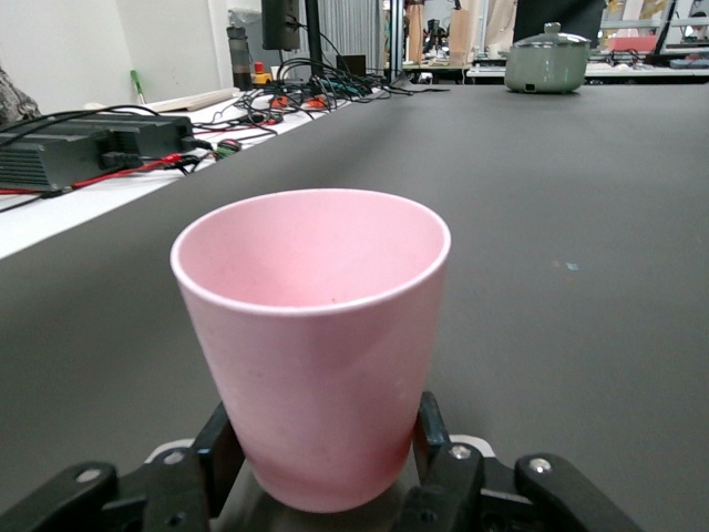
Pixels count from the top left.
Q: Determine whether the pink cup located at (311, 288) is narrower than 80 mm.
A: yep
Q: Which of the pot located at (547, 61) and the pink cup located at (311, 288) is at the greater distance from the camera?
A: the pot
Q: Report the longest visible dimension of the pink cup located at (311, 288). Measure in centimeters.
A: 9.8 cm
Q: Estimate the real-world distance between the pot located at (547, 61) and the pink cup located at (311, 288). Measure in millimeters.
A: 1413 mm
